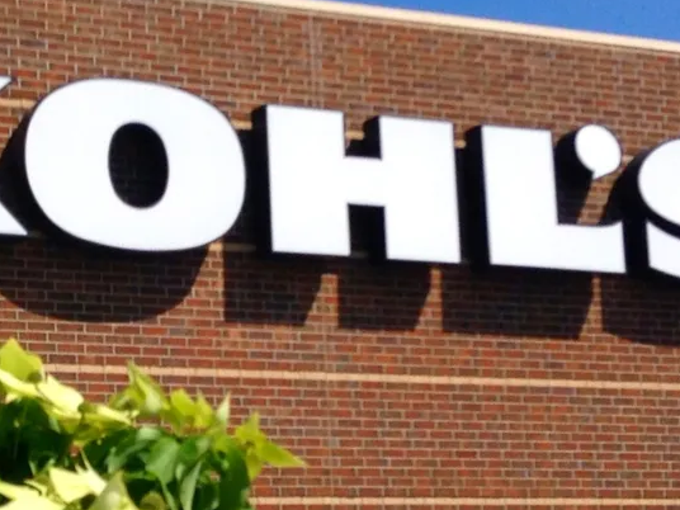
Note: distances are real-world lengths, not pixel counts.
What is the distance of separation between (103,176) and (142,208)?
499 mm

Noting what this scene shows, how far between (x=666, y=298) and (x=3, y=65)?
703cm

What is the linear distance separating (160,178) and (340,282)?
1991 mm

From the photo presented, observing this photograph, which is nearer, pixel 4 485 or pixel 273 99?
pixel 4 485

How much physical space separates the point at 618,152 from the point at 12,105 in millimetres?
6071

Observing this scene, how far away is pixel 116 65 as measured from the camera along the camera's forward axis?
18.0 m

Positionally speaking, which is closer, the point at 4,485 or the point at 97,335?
the point at 4,485

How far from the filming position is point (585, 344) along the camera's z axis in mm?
19764

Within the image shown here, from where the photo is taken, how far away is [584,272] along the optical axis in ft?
64.2

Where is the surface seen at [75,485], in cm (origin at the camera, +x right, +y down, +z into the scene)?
(-54, 47, 420)

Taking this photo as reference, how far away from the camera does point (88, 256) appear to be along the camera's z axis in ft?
57.1

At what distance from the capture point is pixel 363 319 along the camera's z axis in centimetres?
1861

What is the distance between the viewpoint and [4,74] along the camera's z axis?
17.4 metres

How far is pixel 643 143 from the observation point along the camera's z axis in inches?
808

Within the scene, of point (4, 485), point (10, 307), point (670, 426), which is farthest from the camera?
point (670, 426)

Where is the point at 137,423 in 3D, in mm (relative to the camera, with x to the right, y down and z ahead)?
(-520, 432, 5264)

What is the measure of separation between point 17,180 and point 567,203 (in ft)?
18.4

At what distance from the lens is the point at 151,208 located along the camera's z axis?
57.2 feet

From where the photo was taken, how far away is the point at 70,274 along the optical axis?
17.3 metres

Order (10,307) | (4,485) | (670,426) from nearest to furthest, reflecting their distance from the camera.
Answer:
(4,485)
(10,307)
(670,426)

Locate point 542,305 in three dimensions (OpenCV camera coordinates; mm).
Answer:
(1921, 477, 19572)

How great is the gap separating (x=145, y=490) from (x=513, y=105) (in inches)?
611
